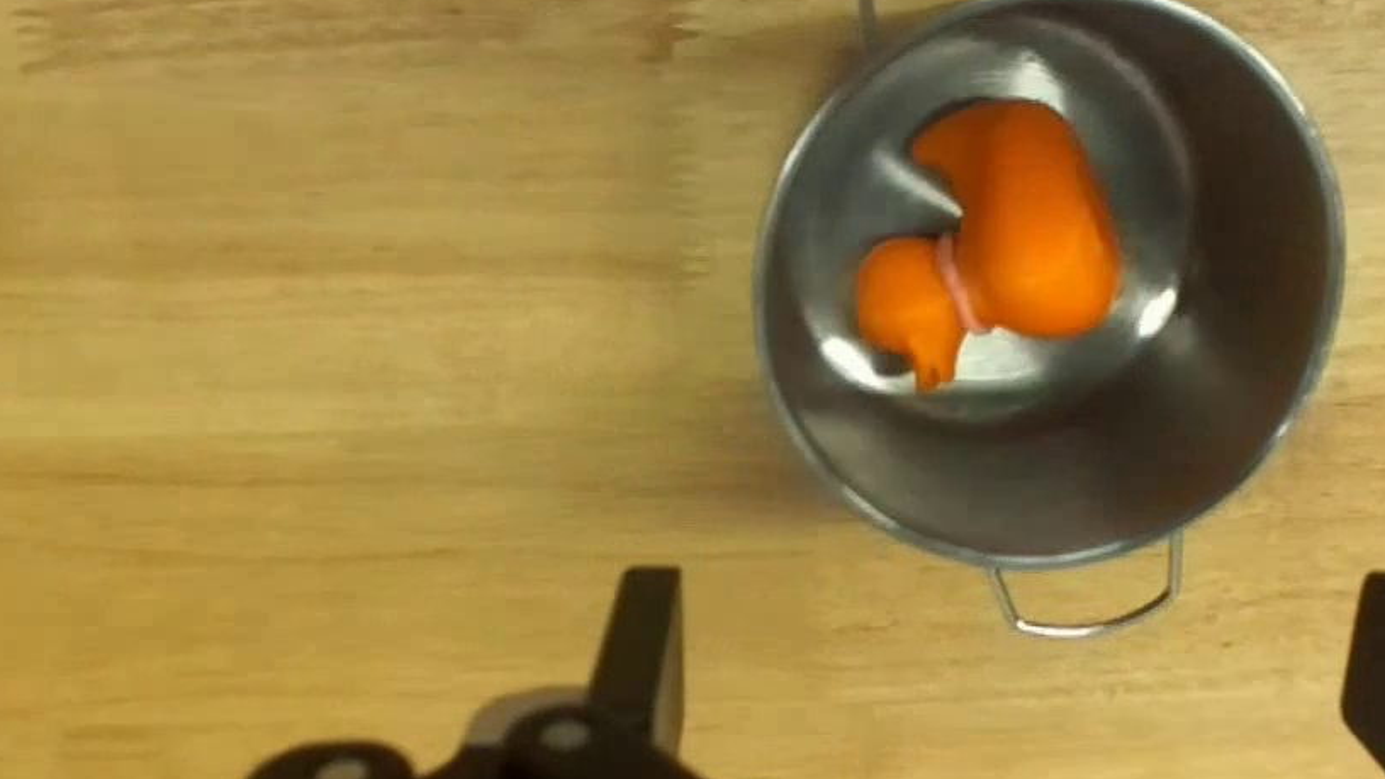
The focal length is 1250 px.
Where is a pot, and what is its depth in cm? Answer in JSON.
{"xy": [1244, 257], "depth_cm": 23.3}
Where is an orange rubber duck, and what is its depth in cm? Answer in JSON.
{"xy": [1041, 229], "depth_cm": 23.0}
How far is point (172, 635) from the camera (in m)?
0.303
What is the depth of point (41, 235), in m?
0.264
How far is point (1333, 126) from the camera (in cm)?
25.6
